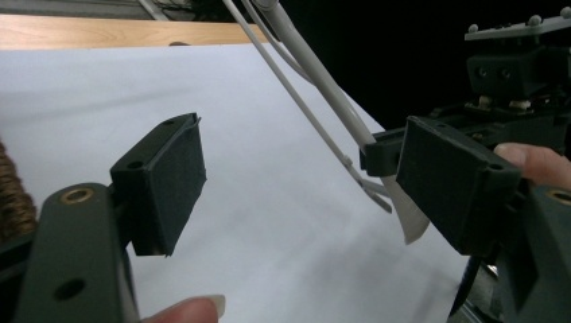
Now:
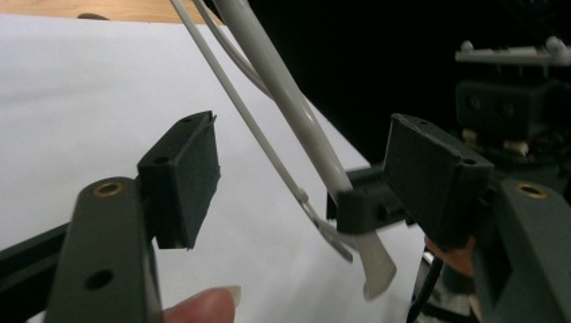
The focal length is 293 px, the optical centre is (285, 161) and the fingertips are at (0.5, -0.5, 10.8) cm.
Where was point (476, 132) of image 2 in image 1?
[489, 97]
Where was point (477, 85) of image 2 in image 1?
[483, 58]
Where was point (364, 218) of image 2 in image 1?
[386, 163]
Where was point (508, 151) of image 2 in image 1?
[511, 108]
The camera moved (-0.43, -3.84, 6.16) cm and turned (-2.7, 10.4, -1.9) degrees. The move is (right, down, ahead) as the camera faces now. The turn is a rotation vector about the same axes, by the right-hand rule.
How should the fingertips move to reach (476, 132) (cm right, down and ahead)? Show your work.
Same point in image 1: (489, 97)
Lens distortion: small
With the camera's turn undone = (489, 97) rotated by (2.7, -10.4, 1.9) degrees = (422, 95)
Shift in x = 422 - 476 = -54 px
Pixels from centre = 422 - 285 = 137 px
Depth = (focal length · move right - pixels from centre · move ahead) / shift = (293 · (-0.43) - 137 · 6.16) / (-54) = (-125.99 - 843.92) / (-54) = -969.91 / (-54) = 18.0 cm
Right of the camera = (x - centre x) · depth / focal length = (476 - 285) · 18.0 / 293 = 11.7 cm
Down from the camera = (y - centre y) · depth / focal length = (132 - 161) · 18.0 / 293 = -1.8 cm
Offset = (right, down, depth) - fingertips = (11.7, -1.8, 18.0) - (0.5, -0.5, 10.8) = (11.2, -1.3, 7.2) cm
Between the fingers? no
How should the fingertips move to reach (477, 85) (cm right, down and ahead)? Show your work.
Same point in image 1: (483, 58)
Lens distortion: small
With the camera's turn undone = (483, 58) rotated by (2.7, -10.4, 1.9) degrees = (419, 58)
Shift in x = 419 - 477 = -58 px
Pixels from centre = 419 - 285 = 134 px
Depth = (focal length · move right - pixels from centre · move ahead) / shift = (293 · (-0.43) - 134 · 6.16) / (-58) = (-125.99 - 825.44) / (-58) = -951.43 / (-58) = 16.4 cm
Right of the camera = (x - centre x) · depth / focal length = (477 - 285) · 16.4 / 293 = 10.7 cm
Down from the camera = (y - centre y) · depth / focal length = (85 - 161) · 16.4 / 293 = -4.3 cm
Offset = (right, down, depth) - fingertips = (10.7, -4.3, 16.4) - (0.5, -0.5, 10.8) = (10.2, -3.8, 5.6) cm
Between the fingers? no
